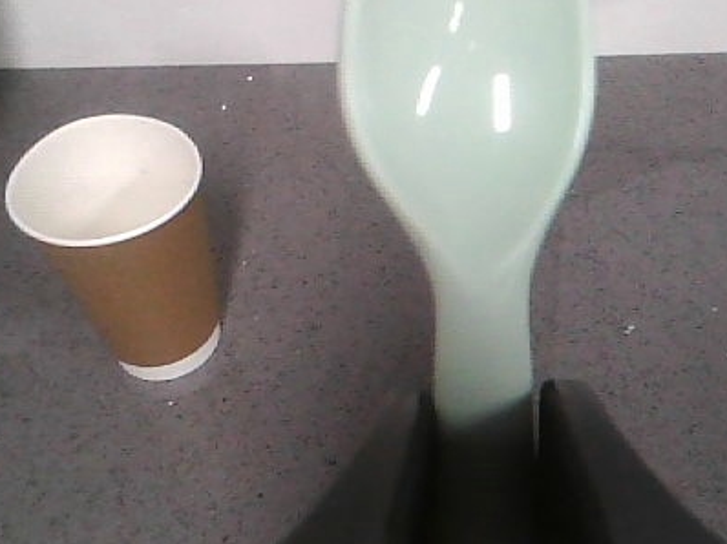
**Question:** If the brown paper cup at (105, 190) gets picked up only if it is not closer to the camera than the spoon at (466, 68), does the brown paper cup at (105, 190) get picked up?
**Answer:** yes

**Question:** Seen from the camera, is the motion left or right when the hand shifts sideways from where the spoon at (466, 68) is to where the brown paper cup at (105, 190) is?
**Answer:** left

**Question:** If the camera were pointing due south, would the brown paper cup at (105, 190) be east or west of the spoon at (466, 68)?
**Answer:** east

